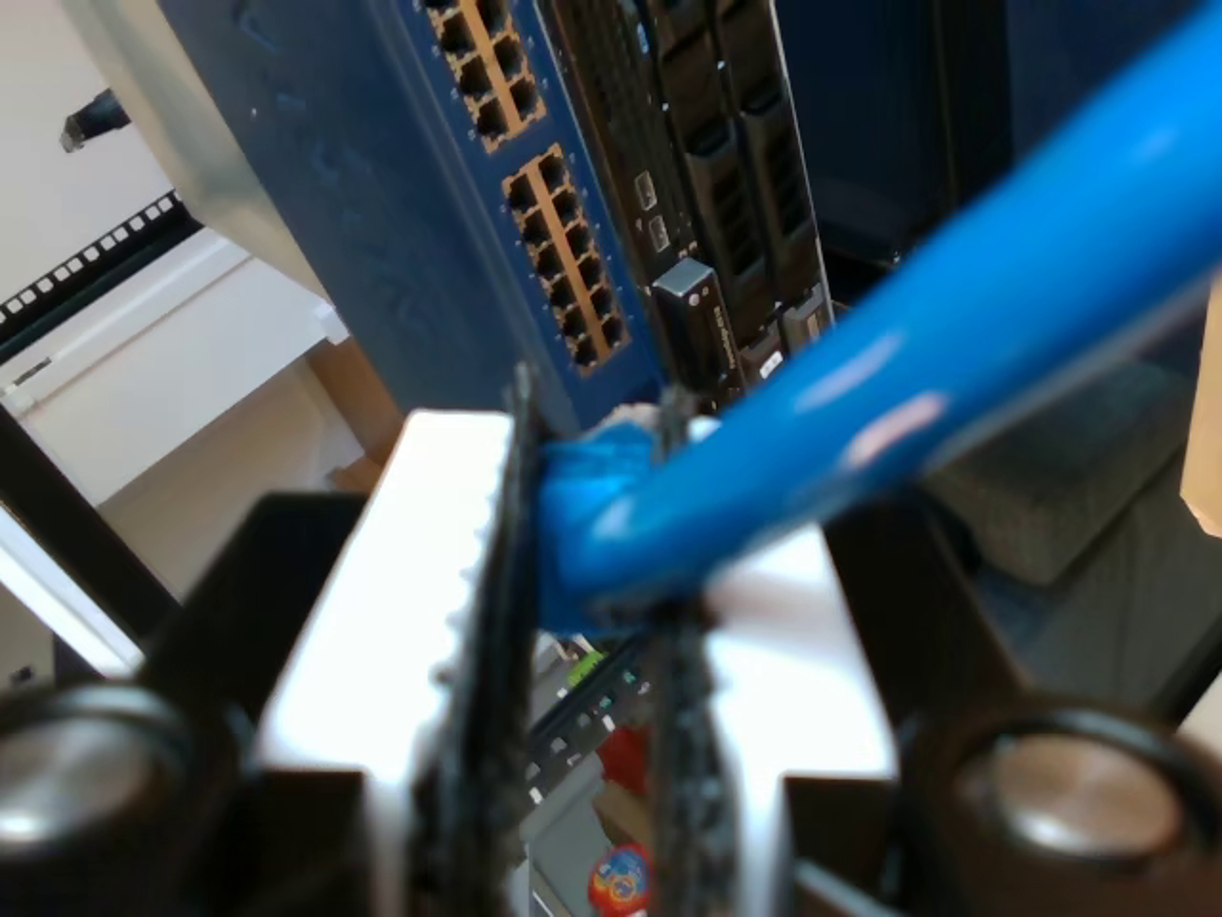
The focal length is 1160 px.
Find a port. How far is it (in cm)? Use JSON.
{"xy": [562, 247], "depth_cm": 40.7}
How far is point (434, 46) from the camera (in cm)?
34.6
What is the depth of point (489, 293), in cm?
42.6
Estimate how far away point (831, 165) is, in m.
0.668
